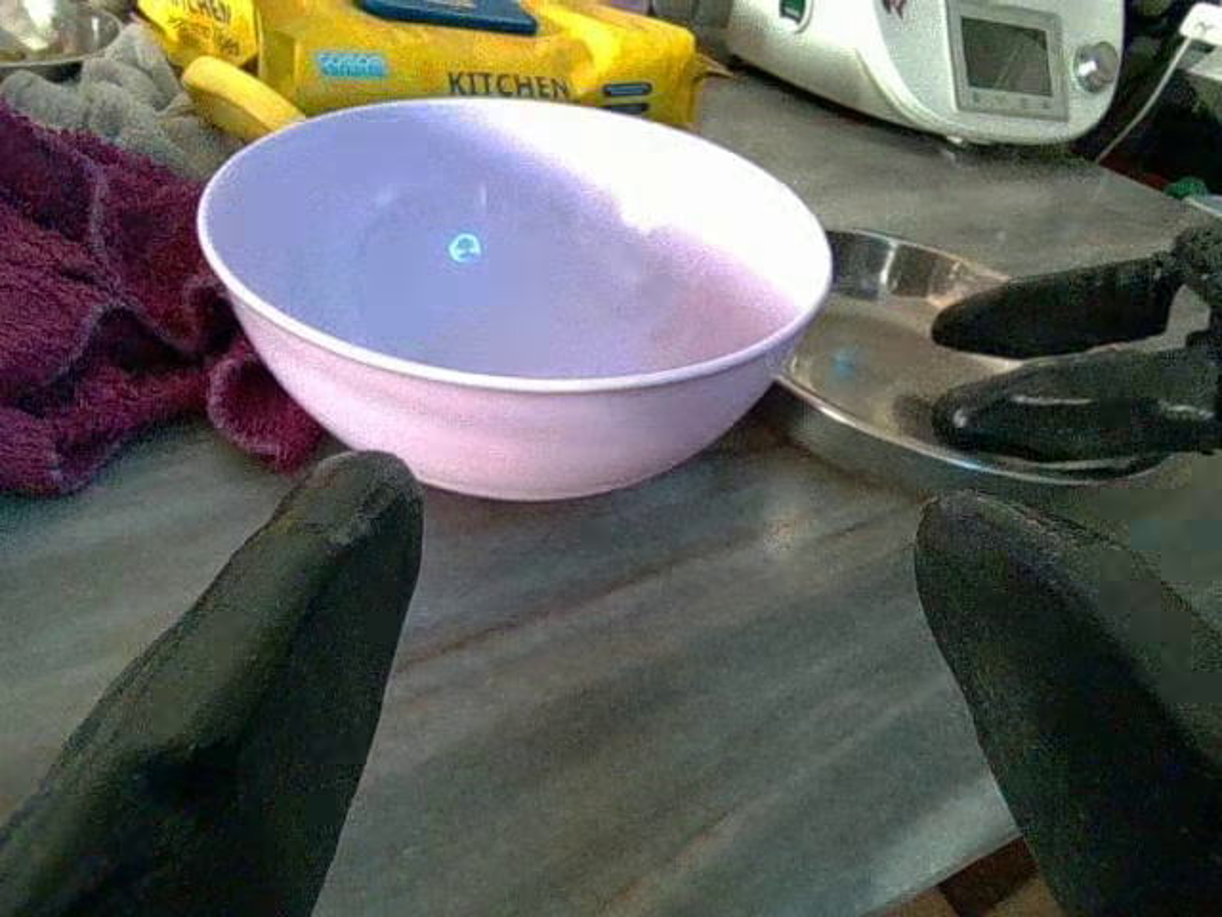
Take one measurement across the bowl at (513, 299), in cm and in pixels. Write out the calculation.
Real size: about 12.8 cm
Opposite edges: (231, 299), (823, 299)
Apparent size = 823 - 231 = 592 px
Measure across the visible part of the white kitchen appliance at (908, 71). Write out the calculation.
Real size: about 28.4 cm
Opposite edges: (768, 71), (1117, 71)
Apparent size = 1117 - 768 = 349 px
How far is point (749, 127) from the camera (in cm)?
54.3
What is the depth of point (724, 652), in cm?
17.6
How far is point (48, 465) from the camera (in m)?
0.167
